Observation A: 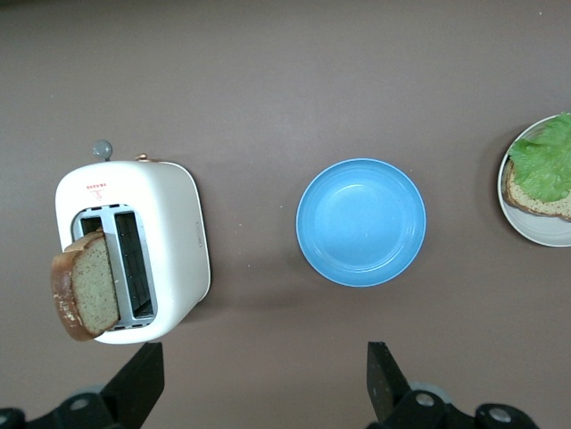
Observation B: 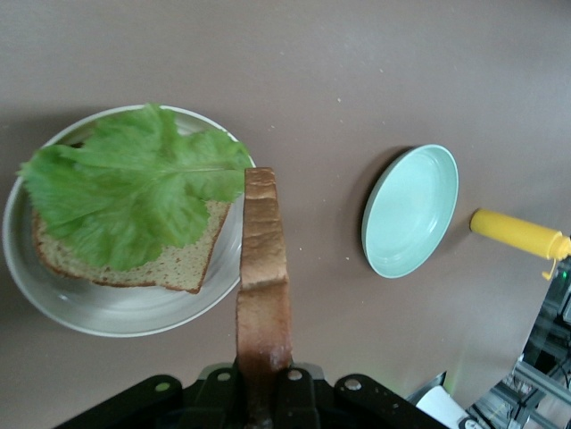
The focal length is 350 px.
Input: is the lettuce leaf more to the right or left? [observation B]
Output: left
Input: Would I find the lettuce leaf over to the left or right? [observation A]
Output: right
